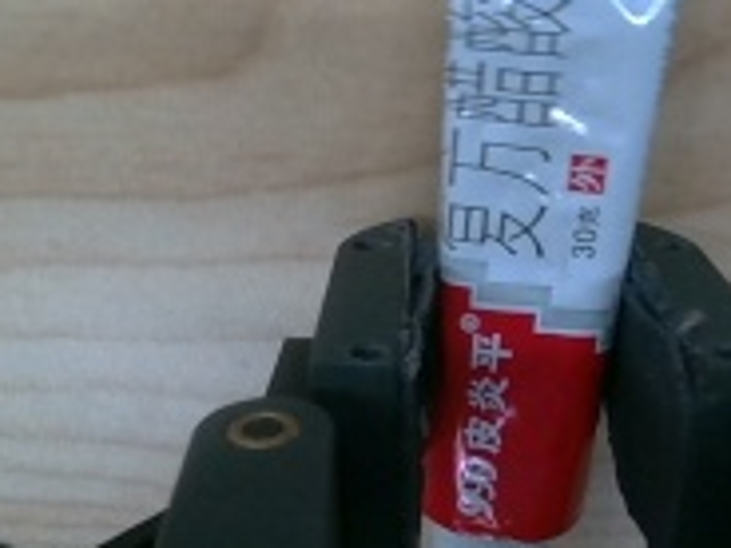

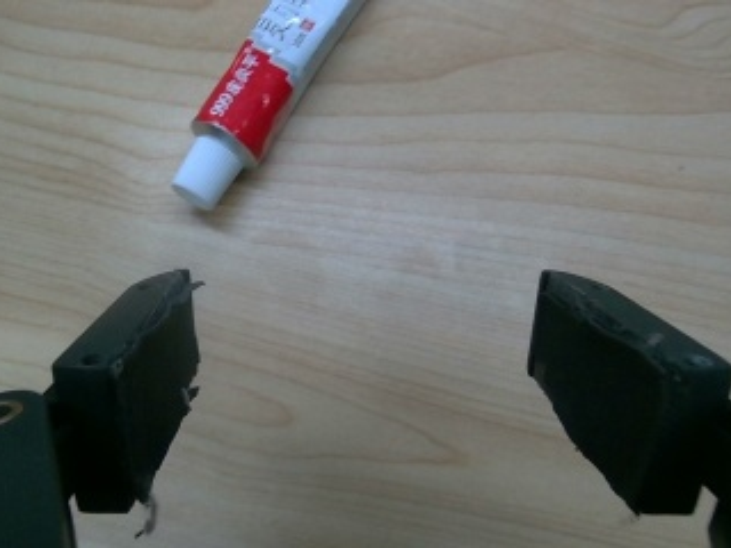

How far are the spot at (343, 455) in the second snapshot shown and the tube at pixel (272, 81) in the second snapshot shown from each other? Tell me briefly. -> roughly 10.4 centimeters
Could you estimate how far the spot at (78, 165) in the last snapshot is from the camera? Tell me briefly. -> About 14.4 centimeters from the camera.
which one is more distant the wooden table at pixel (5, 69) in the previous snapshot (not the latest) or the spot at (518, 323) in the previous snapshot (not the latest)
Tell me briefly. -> My answer is the wooden table at pixel (5, 69) in the previous snapshot (not the latest).
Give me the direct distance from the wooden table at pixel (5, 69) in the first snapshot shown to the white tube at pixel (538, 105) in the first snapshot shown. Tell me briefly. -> They're about 6.5 centimeters apart.
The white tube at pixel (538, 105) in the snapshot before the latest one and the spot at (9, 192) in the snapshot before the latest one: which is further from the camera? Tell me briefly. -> The spot at (9, 192) in the snapshot before the latest one, by depth.
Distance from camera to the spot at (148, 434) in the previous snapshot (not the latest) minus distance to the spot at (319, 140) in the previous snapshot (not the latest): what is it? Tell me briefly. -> 2.0 centimeters farther.
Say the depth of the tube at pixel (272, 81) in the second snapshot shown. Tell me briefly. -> Roughly 13.3 centimeters.
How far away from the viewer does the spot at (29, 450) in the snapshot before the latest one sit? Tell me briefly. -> It's 12.6 centimeters away.
